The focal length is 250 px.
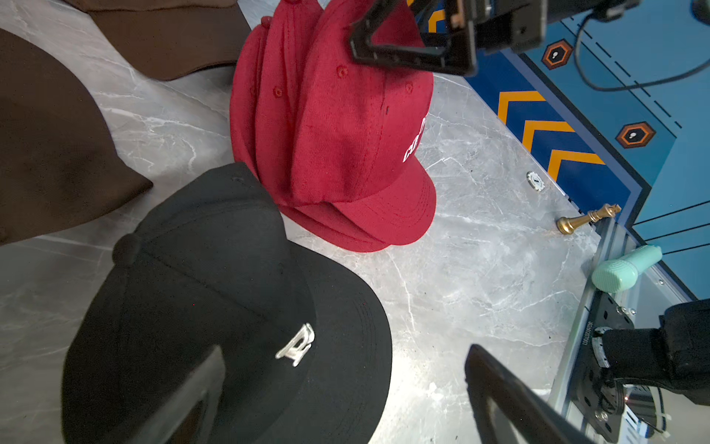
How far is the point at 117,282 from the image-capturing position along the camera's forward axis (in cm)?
12.5

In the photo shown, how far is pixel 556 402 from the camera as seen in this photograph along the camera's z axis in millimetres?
303

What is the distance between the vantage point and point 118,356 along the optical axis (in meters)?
0.12

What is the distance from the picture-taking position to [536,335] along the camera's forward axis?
331 millimetres

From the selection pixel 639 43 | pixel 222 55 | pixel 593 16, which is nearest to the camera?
pixel 593 16

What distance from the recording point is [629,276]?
388 millimetres

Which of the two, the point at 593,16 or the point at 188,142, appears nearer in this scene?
the point at 593,16

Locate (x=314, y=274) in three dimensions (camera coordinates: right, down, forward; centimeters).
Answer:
(-3.2, 5.2, 24.2)

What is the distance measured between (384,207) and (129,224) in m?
0.23

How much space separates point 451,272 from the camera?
1.054 feet

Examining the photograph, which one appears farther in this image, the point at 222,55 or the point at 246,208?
the point at 222,55

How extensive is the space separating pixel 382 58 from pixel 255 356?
0.601 feet

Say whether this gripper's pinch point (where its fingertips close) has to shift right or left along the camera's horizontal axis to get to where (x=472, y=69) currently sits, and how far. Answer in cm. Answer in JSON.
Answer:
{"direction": "right", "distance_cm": 6.3}

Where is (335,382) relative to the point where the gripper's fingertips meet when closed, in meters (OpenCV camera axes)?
(-0.010, 0.080, 0.117)

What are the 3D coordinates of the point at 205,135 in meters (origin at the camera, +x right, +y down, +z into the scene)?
(-0.156, -0.084, 0.272)

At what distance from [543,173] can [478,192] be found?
210mm

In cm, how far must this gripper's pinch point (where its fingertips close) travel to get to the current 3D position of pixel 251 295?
6.9

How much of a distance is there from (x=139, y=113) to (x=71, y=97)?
0.05 m

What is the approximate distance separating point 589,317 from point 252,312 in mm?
501

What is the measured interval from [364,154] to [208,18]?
27.0cm

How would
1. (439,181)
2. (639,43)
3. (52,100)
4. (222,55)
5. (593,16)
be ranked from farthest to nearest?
(639,43)
(439,181)
(222,55)
(52,100)
(593,16)

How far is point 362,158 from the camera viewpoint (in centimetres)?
18.7

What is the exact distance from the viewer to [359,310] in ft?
0.80

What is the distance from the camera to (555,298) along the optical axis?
1.218 ft

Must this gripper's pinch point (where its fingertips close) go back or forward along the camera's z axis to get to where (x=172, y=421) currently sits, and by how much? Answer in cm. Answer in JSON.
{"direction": "back", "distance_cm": 2.8}

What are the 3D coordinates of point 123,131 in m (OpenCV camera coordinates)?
(-0.220, -0.080, 0.244)
